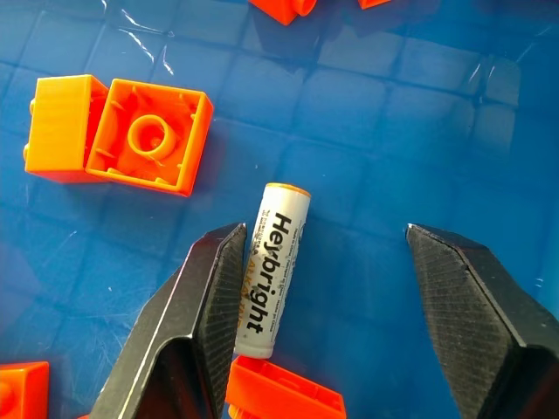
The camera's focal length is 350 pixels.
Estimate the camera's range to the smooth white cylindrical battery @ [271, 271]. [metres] About 0.10 m.
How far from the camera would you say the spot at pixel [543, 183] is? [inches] About 4 in.
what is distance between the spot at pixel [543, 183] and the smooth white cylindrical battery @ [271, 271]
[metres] About 0.09 m.
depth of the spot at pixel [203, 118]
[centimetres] About 11 cm.
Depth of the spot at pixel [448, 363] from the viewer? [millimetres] About 76 mm.
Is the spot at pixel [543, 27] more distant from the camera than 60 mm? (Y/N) Y.
